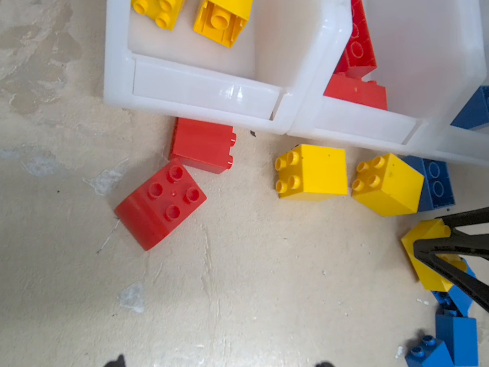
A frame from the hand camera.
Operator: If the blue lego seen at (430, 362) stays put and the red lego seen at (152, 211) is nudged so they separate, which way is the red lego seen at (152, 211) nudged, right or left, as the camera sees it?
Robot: Left.
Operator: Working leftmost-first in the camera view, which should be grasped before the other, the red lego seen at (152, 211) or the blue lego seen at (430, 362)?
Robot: The red lego.
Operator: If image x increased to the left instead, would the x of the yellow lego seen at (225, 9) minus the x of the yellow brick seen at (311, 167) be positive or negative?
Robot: Positive.
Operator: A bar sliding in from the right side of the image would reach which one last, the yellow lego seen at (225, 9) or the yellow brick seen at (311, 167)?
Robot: The yellow lego.
